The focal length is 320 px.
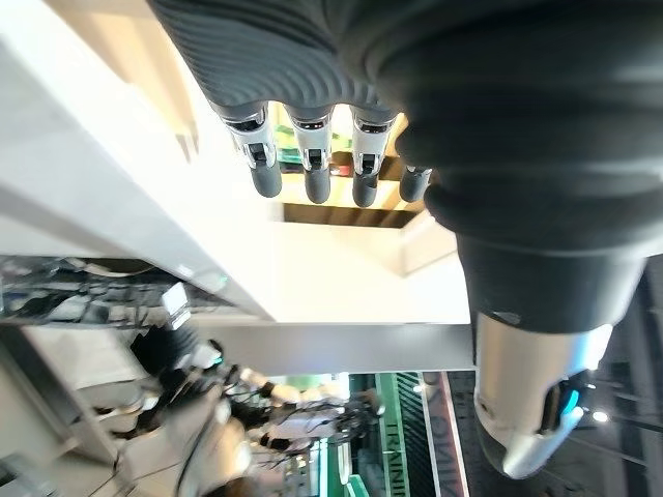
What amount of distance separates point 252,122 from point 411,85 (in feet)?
0.270

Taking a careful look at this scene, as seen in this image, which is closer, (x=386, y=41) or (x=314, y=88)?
(x=386, y=41)

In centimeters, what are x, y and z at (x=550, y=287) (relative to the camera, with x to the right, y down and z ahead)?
(5.5, 0.5, 8.5)

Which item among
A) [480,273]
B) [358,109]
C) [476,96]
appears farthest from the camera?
[358,109]

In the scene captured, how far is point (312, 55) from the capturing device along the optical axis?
0.091 meters

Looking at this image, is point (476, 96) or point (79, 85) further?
point (79, 85)

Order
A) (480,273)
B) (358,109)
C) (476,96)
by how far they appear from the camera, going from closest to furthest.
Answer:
(476,96) < (480,273) < (358,109)

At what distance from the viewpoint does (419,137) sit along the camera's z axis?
0.076m

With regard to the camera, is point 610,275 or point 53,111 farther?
point 53,111

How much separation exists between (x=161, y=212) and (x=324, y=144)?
6.00 inches

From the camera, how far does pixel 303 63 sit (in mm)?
94

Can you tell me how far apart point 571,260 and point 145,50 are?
0.281 m

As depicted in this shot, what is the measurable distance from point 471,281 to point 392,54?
6.6cm

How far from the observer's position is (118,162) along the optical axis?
18.9 centimetres

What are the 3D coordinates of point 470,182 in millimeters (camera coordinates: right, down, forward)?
(30, -19, 74)

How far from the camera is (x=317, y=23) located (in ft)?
0.253

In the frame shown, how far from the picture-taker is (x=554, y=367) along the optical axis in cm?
10.5

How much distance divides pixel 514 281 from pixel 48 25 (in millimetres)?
207

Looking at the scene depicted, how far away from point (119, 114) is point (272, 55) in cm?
14.8

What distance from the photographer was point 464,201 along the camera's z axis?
79 millimetres

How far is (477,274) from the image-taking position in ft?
0.314

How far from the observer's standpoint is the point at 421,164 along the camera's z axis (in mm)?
82

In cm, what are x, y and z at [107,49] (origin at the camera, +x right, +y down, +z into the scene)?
(-13.0, -12.2, 18.1)
